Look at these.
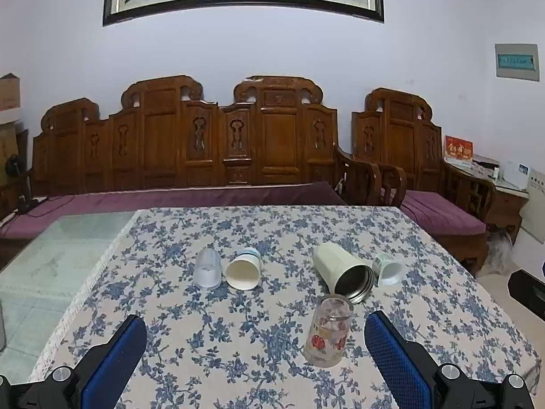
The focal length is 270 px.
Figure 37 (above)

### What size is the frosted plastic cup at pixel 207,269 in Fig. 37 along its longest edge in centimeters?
8.8 cm.

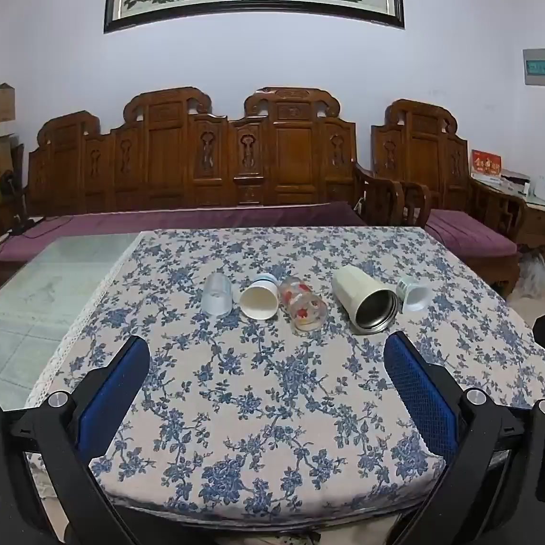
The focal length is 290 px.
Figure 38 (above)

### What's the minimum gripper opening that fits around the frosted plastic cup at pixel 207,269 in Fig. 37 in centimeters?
5.6 cm.

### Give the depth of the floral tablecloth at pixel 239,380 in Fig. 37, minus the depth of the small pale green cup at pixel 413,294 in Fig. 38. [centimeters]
-17.1 cm.

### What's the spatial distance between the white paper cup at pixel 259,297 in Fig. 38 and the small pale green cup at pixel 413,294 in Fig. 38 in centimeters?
30.6 cm.

